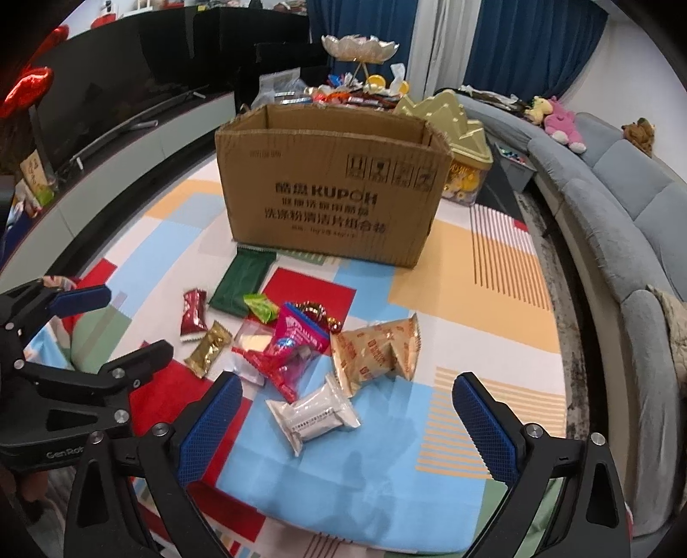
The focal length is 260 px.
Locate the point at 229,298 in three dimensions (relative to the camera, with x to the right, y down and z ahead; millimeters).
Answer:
(-126, 4, 262)

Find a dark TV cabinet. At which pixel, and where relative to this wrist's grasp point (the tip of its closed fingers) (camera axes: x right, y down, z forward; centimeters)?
(171,136), offset (-93.3, -88.3, 85.6)

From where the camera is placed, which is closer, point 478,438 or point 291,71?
point 478,438

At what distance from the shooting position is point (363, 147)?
198 millimetres

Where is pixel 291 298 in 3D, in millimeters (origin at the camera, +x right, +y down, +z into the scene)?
(-59, 3, 280)

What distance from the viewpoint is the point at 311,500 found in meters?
0.16

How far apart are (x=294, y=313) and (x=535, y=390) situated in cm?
27.5

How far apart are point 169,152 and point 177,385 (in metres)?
1.43

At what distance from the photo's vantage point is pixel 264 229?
29.1 cm

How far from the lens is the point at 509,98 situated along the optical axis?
1421 millimetres

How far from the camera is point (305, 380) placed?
22.6 centimetres

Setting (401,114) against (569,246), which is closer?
(401,114)

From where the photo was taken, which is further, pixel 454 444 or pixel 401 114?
pixel 401 114

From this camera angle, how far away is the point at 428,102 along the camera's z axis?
1.131 ft

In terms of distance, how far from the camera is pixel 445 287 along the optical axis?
30.7 cm

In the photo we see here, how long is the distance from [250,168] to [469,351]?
0.29 metres

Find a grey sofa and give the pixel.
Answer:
[622,206]

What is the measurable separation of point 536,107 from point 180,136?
273.8 centimetres

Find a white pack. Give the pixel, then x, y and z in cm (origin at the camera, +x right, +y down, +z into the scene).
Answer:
(313, 414), at (-2.6, 8.9, 18.3)

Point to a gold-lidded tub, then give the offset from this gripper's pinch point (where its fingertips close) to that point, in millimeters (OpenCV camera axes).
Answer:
(465, 150), offset (191, -272, 223)

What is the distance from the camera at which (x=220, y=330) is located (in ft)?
0.79
